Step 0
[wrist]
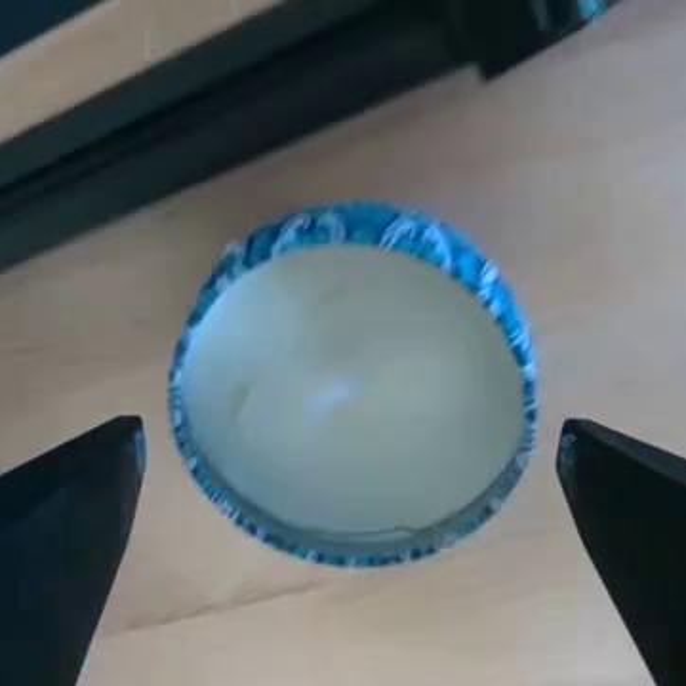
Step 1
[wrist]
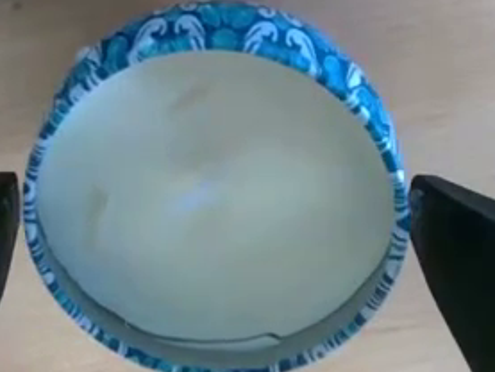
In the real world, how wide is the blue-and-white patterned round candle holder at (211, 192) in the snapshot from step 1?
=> 5.8 centimetres.
